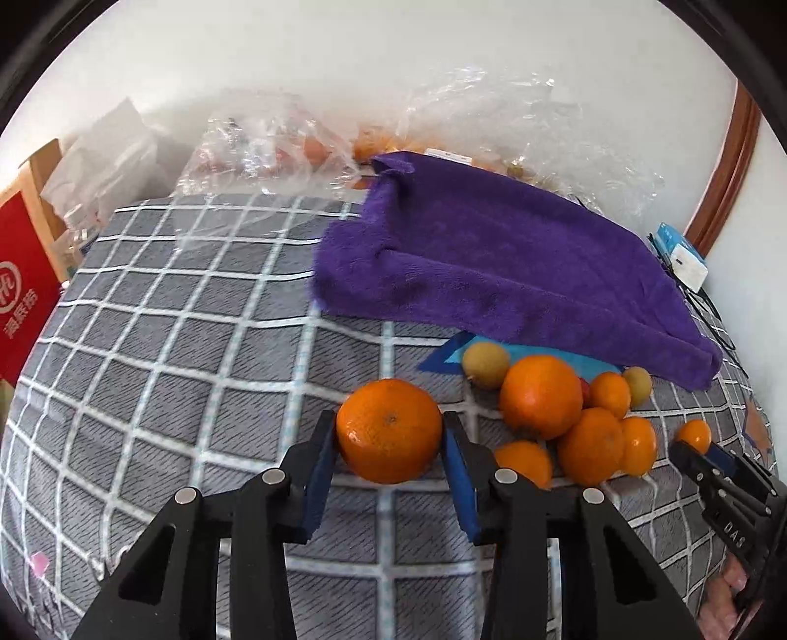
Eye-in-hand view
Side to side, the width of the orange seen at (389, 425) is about 3.7 cm.
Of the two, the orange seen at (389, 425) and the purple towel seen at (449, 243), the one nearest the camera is the orange.
